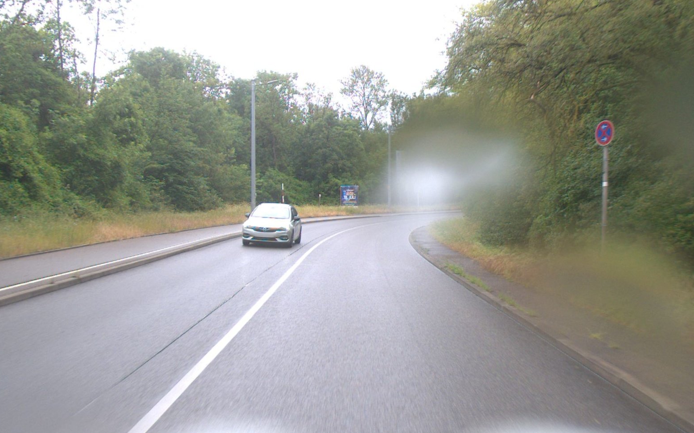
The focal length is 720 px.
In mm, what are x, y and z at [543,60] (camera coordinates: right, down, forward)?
(3949, -2994, 14313)

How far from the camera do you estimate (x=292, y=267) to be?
17828 mm

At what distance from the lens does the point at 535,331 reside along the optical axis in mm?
9467

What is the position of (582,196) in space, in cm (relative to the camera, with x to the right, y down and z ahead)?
(659, -54, 1987)

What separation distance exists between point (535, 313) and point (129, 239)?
18053 mm

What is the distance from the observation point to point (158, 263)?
17.6 m

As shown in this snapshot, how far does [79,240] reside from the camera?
22.1m

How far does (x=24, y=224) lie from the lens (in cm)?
2233

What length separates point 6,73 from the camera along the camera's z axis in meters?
31.0

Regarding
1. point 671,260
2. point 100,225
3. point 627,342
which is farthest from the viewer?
point 100,225

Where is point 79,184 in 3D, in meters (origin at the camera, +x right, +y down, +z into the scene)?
(-10.63, -1.22, 29.04)

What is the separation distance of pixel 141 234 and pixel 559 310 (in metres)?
19.5

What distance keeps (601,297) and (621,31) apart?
493cm

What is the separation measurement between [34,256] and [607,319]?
1377 centimetres

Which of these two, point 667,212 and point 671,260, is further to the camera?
point 671,260

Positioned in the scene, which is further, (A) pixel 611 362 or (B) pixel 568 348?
(B) pixel 568 348

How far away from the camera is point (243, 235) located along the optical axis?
31.0 m

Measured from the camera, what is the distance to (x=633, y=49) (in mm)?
12486

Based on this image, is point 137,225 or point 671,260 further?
point 137,225

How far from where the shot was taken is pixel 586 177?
1929 cm

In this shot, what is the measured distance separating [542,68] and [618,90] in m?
7.47

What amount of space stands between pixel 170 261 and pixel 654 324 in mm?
12470

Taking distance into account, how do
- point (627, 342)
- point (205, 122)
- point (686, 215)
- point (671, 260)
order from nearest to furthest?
point (627, 342), point (686, 215), point (671, 260), point (205, 122)
